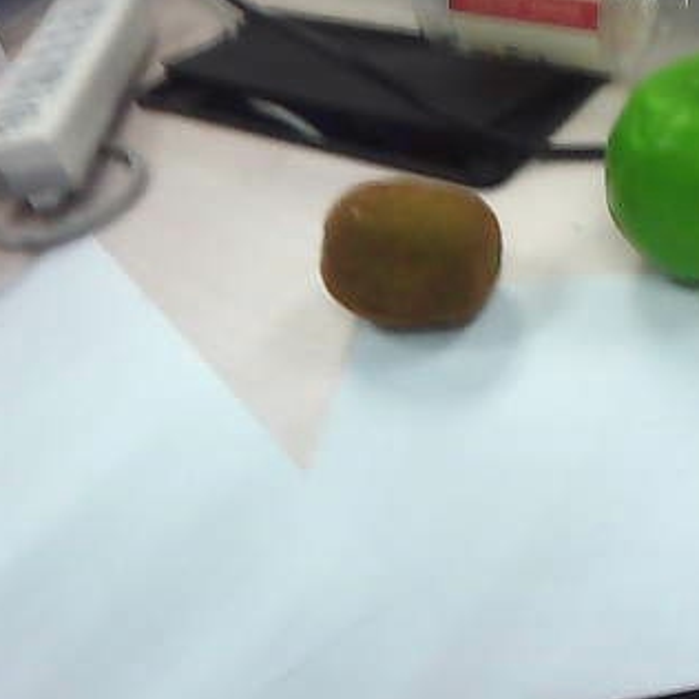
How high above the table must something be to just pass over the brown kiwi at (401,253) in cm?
5.1

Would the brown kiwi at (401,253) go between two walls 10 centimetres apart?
Yes.

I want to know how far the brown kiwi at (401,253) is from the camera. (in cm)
36.9

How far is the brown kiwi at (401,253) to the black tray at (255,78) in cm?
24.9

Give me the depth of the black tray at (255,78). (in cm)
55.6

